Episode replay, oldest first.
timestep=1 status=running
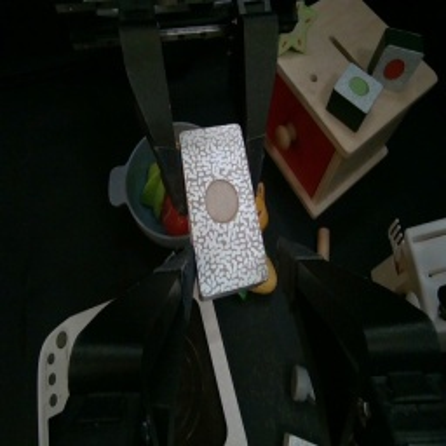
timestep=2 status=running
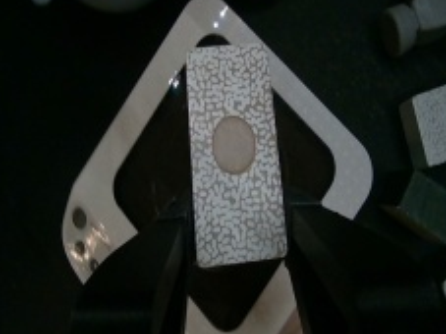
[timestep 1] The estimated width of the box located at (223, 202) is 3.6 cm.
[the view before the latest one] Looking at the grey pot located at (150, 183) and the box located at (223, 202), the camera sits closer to the box.
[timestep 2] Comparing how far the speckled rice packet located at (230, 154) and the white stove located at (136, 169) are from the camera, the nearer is the speckled rice packet.
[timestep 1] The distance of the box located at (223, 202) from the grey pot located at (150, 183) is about 19.3 cm.
